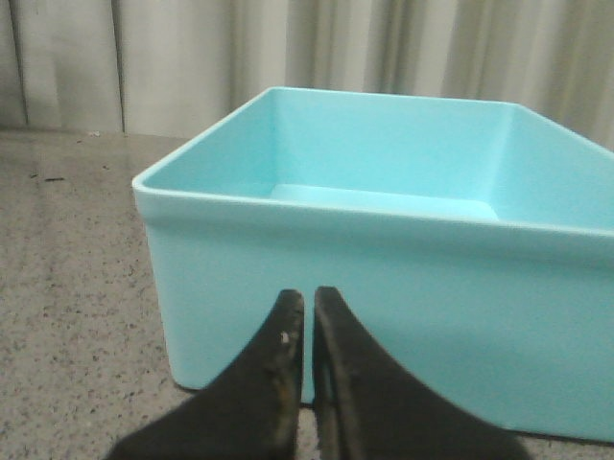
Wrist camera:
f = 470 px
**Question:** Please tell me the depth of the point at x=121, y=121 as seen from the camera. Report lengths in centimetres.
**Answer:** 68.6 cm

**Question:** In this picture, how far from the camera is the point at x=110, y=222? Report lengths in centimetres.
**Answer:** 41.2 cm

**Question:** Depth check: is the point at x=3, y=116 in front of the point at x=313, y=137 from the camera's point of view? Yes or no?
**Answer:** no

